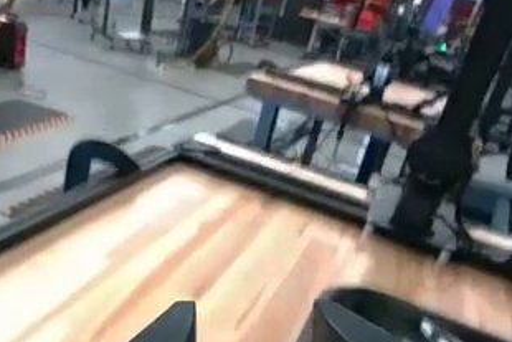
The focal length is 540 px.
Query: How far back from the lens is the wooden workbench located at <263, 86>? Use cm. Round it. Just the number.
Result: 183
